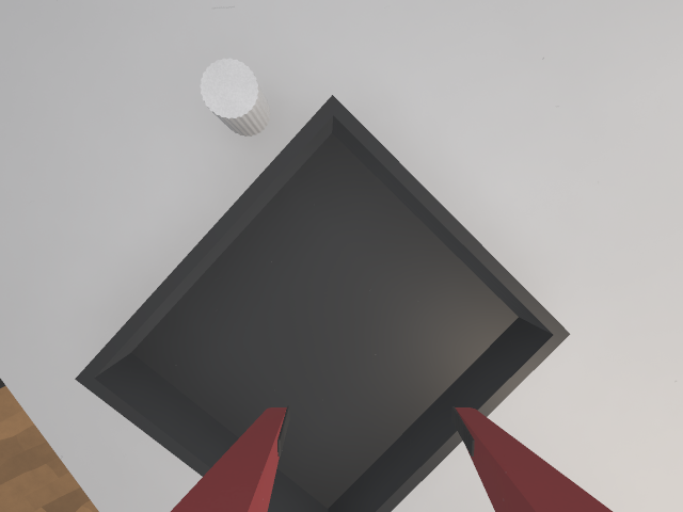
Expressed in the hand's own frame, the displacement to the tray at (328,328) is one inch left, zero inches up and three inches forward.
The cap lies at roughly five inches from the camera.
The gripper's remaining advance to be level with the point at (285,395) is three inches.
